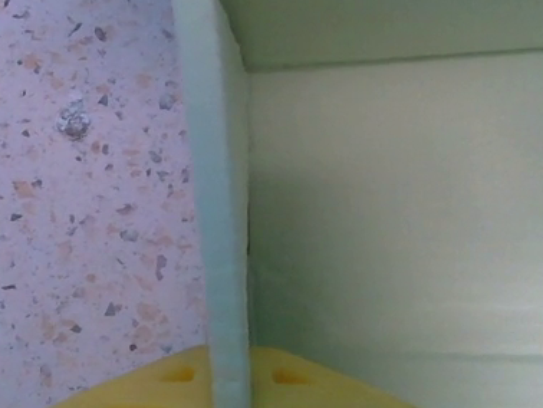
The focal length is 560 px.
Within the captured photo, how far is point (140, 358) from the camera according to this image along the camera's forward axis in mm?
113

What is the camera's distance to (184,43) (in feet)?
0.23

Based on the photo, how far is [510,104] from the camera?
0.10 m

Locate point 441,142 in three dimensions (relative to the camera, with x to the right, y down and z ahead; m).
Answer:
(0.031, -0.011, 0.103)

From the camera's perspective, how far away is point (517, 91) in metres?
0.10

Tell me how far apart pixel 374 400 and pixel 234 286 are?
0.02 meters

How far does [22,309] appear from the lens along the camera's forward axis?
117 mm

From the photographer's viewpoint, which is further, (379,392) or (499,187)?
(499,187)

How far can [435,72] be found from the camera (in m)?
0.10

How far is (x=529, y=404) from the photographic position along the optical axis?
0.10 meters

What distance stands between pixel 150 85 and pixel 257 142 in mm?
27

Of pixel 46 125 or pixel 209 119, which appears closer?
pixel 209 119

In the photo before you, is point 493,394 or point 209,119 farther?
point 493,394

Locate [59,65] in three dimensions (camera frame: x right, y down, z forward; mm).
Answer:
(-47, -31, 118)

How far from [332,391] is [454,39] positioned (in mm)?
62

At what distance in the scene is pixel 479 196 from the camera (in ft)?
0.34

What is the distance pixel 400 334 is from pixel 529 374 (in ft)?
0.07

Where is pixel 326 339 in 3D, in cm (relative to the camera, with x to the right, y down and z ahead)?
(1.0, 2.5, 10.5)

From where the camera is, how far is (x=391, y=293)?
4.08 inches

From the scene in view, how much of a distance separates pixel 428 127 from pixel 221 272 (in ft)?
0.18
